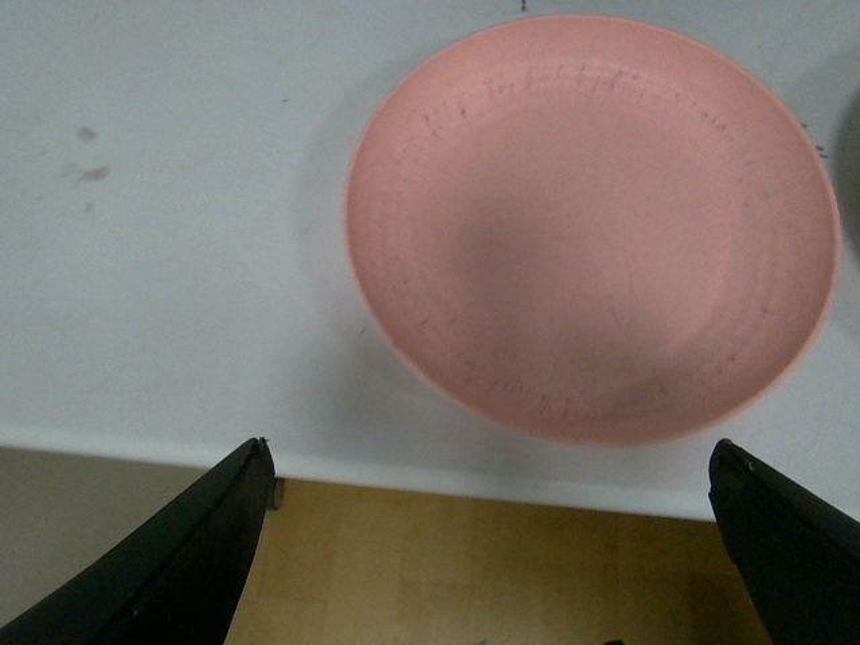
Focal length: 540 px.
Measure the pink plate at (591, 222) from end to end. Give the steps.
Physical size ≈ 22.0 cm
Edge pixels: (357, 151), (826, 308)
Apparent size = sqrt((826 - 357)^2 + (308 - 151)^2) = 495 px
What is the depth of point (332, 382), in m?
0.25
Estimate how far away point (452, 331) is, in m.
0.25
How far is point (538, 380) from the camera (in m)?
0.24
